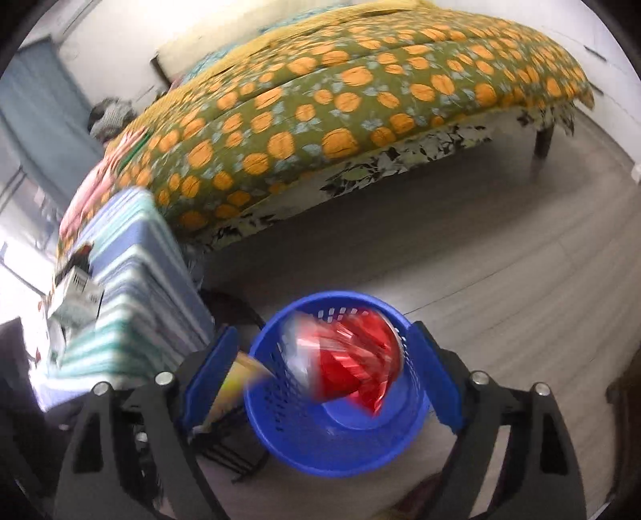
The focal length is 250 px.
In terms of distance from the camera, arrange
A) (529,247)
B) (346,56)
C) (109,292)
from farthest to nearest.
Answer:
(529,247)
(346,56)
(109,292)

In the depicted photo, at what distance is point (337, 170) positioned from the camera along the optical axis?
492 millimetres

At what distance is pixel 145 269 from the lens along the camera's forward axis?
0.687ft

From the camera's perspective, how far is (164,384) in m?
0.063

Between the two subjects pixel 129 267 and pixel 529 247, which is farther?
pixel 529 247

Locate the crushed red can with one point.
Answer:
(349, 360)

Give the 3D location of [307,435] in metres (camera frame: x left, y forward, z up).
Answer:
(0.021, 0.338, -0.283)

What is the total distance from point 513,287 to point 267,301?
0.645m

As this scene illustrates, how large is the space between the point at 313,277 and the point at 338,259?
3.30 inches

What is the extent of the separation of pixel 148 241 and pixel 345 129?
312mm

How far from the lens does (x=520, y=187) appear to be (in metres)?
0.564

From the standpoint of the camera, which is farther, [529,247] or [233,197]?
[529,247]

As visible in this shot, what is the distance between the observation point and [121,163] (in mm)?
437

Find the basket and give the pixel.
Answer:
[321, 452]

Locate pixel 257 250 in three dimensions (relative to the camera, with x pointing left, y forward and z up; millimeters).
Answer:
(199, 766, 46)

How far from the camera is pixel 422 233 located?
610 mm

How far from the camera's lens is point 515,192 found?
56.4 centimetres

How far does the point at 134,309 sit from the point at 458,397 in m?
0.247

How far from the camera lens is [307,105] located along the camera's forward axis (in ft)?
1.089
